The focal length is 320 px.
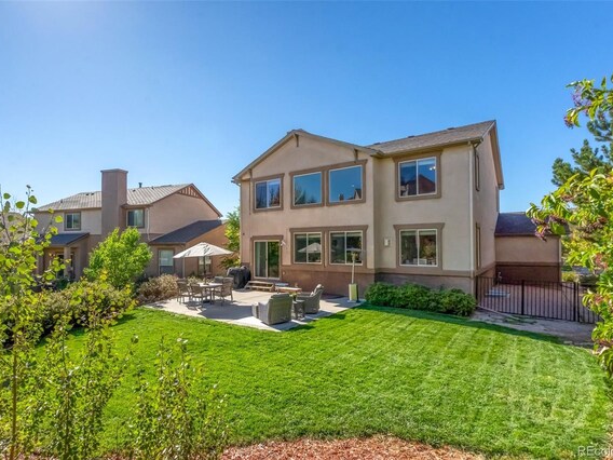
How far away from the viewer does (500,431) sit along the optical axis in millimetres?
4900

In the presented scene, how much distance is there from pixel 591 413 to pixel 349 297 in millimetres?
10754

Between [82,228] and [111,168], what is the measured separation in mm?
6732

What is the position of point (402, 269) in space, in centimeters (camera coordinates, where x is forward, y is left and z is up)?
(1540, -451, -186)

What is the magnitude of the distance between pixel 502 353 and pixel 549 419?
323 centimetres

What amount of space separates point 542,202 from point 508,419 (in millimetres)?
4156

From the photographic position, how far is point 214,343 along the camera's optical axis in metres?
9.24

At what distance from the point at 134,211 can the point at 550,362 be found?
29.1 metres

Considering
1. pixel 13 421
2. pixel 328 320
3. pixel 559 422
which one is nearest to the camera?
pixel 13 421

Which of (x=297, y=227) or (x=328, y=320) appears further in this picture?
(x=297, y=227)

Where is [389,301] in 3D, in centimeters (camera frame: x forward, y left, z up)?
(1380, -349, -304)

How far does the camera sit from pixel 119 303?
3.54 meters

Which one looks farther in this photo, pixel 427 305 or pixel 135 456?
pixel 427 305

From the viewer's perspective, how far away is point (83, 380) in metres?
3.24

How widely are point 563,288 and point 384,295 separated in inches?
475

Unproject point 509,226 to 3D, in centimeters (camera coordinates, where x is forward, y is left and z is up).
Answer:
(2265, -1407, 27)

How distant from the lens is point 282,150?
18888mm

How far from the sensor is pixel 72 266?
29.1m

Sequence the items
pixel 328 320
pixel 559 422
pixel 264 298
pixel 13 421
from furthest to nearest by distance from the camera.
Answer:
1. pixel 264 298
2. pixel 328 320
3. pixel 559 422
4. pixel 13 421

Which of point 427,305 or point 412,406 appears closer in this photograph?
point 412,406

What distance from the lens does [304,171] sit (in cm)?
1792

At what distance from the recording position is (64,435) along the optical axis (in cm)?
282

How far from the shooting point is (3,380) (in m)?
2.94
